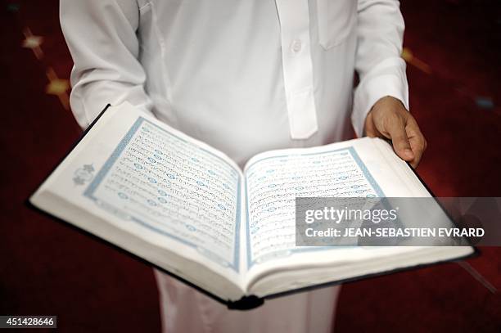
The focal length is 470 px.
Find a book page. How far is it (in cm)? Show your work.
Position in the image: (157, 187)
Endpoints: (78, 145), (239, 231)
Size in pixels = √((239 − 78)² + (231 − 145)²) = 183 px
Physical size ≈ 21.4 cm
Depth = focal length × physical size / size in pixels = 470 × 21.4 / 183 = 55.0 cm
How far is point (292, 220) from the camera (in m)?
0.570
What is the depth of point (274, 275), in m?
0.513
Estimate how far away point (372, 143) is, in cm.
69.3
